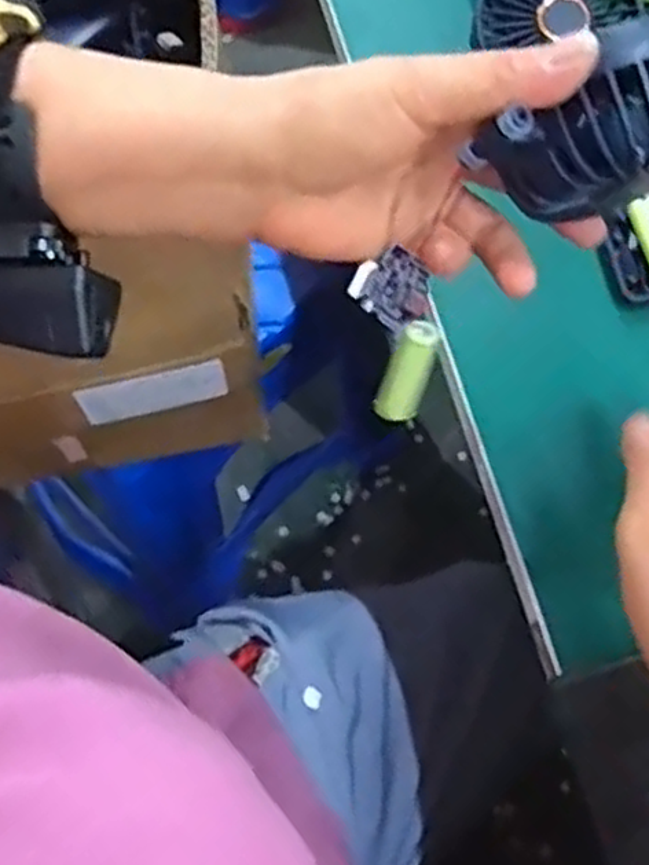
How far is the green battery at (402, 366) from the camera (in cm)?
40.4
